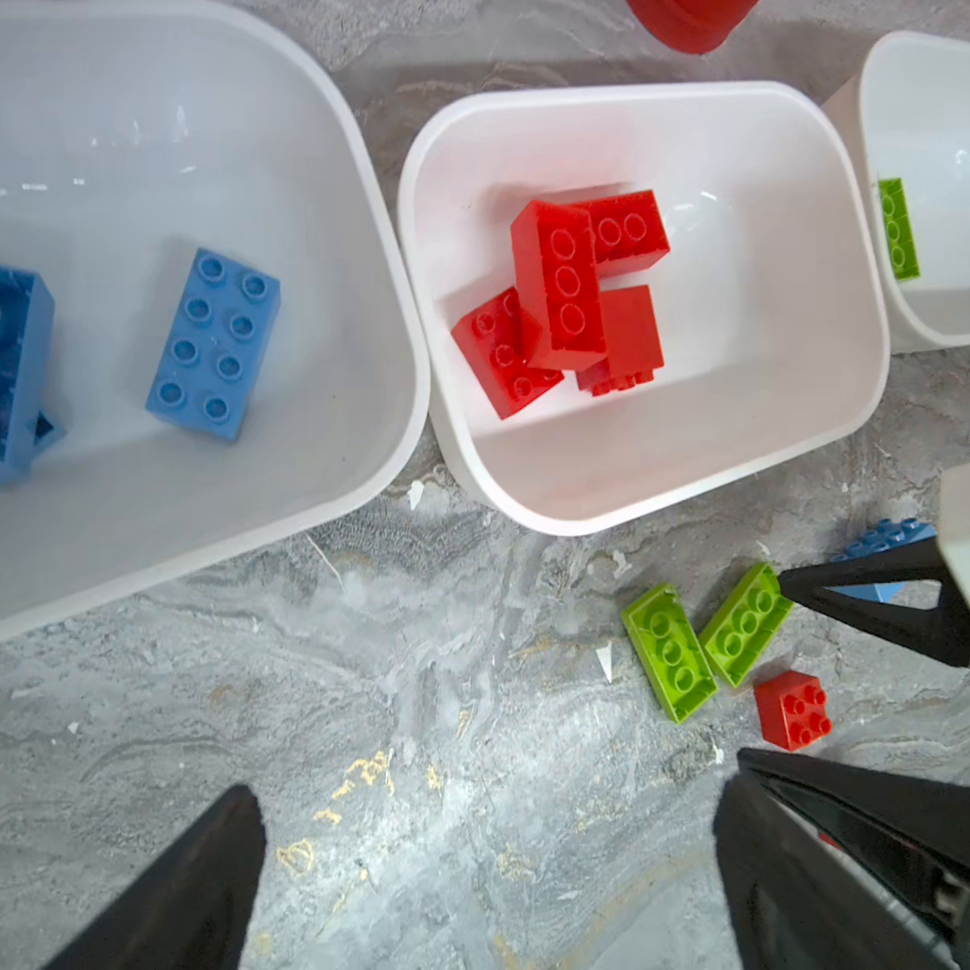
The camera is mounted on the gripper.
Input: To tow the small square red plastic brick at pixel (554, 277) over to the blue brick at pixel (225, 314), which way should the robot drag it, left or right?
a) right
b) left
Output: b
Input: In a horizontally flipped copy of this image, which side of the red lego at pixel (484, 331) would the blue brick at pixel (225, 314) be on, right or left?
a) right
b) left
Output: a
